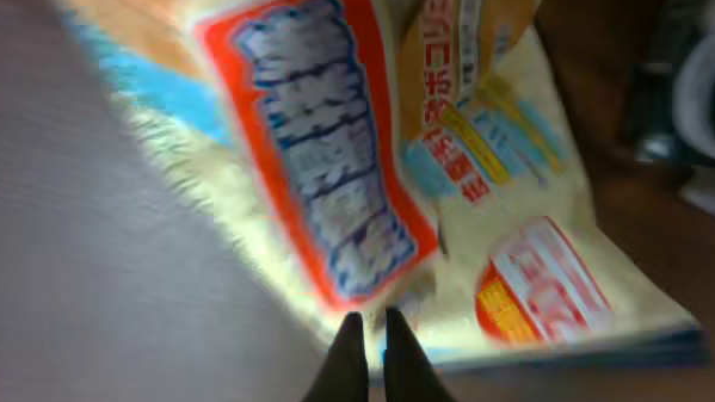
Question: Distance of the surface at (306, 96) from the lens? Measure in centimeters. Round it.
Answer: 12

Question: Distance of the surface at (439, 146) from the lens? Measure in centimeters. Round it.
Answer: 15

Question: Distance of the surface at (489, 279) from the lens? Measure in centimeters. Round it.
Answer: 17

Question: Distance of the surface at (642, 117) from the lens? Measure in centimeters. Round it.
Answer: 14

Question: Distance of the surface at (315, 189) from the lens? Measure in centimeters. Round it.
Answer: 13

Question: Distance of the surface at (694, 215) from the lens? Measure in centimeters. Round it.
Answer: 19

